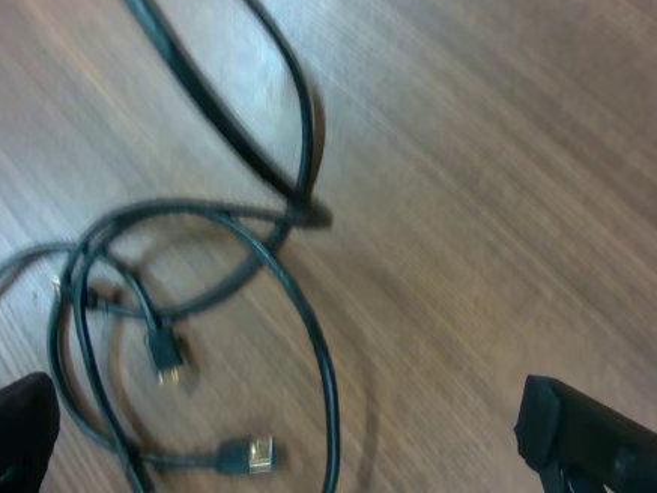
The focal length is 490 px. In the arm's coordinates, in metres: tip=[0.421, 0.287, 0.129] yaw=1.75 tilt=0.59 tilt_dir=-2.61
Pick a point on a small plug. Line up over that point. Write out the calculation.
Small plug: at (245, 454)
Spot straight below the gripper: (363, 330)
Error right in the image ≈ -0.058 m
Error up in the image ≈ -0.061 m
Image right, in the arm's axes = (cos(yaw), sin(yaw)) = (cos(1.75), sin(1.75)) = (-0.178, 0.984)
Image up, in the arm's axes = (-sin(yaw), cos(yaw)) = (-0.984, -0.178)
Move = error right · image right + error up · image up = -0.058 · (-0.178, 0.984) + (-0.061) · (-0.984, -0.178) = (0.070, -0.046) m
Goal = tip + move = (0.421, 0.287) + (0.070, -0.046) = (0.491, 0.241) m
Length of the move = √(0.070² + (-0.046)²) = 0.084 m
Lined up before the move (within 0.02 m)? 0.084 ≥ 0.02, so no
